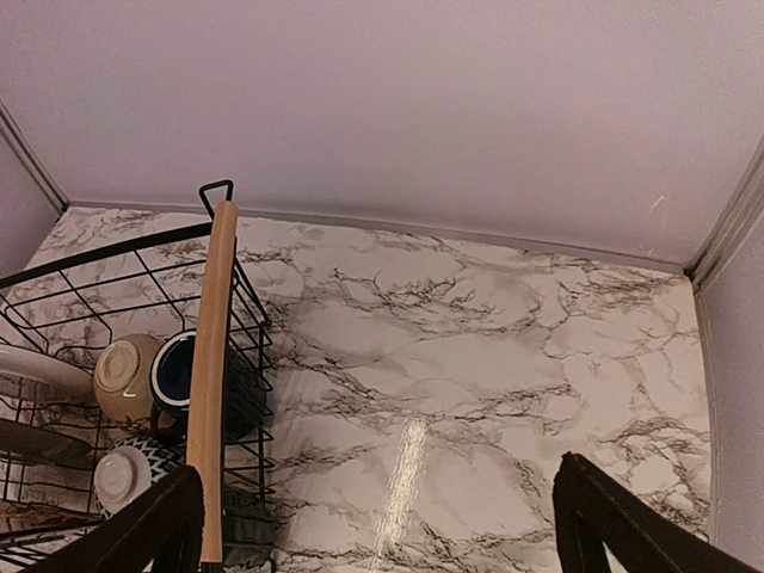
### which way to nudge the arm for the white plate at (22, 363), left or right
Left

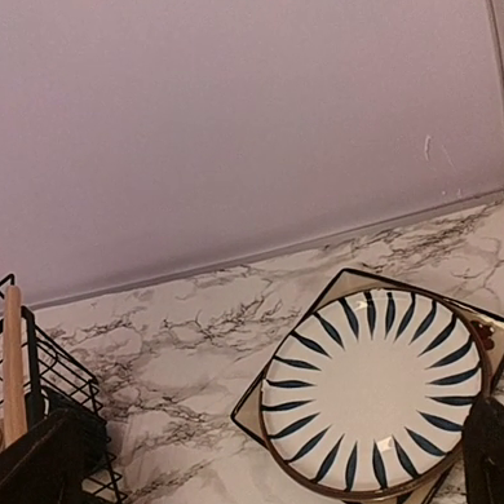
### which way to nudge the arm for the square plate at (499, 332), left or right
Right

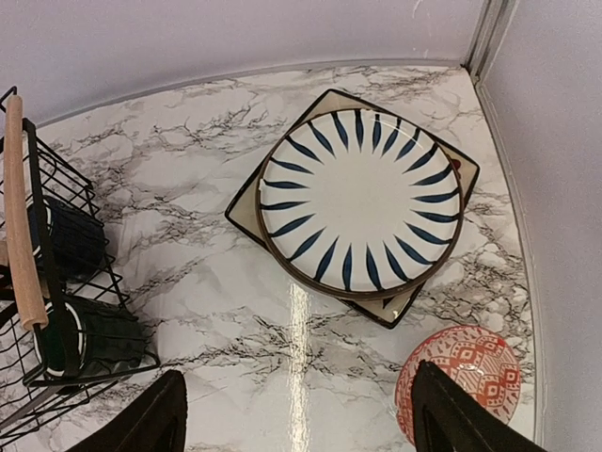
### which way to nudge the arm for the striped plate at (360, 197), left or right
Right

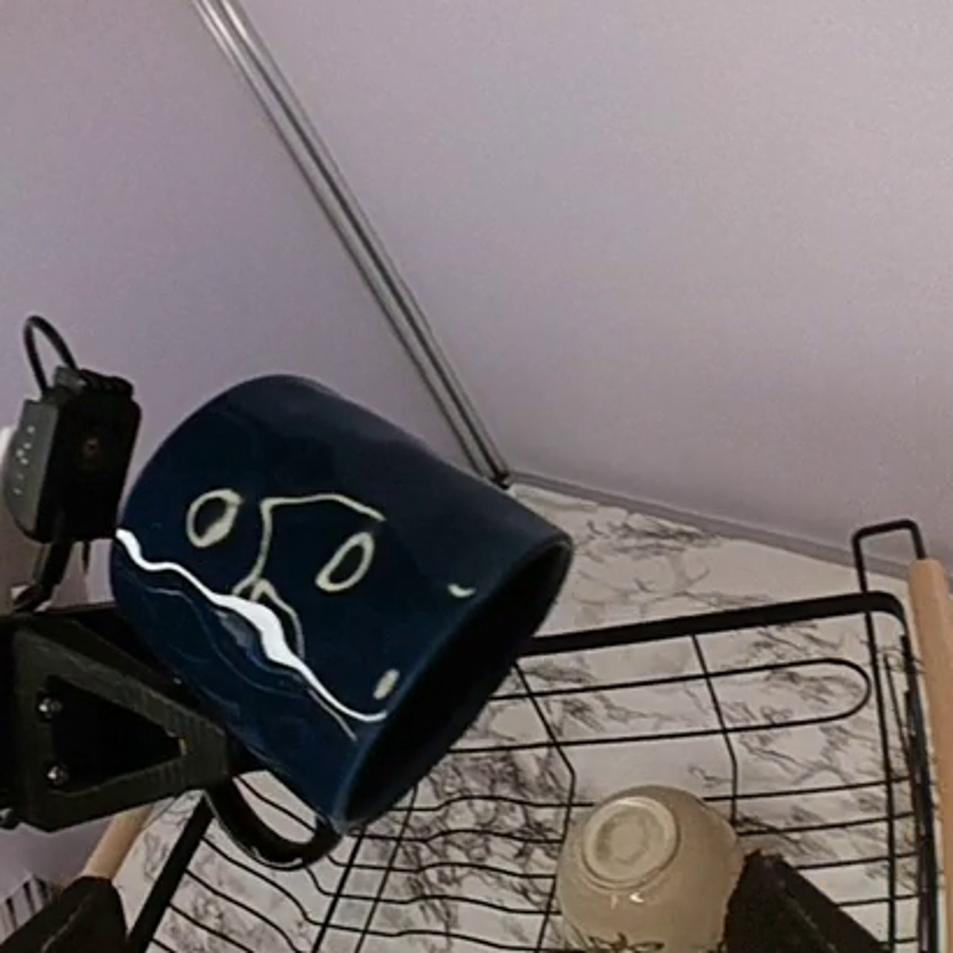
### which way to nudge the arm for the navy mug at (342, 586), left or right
Left

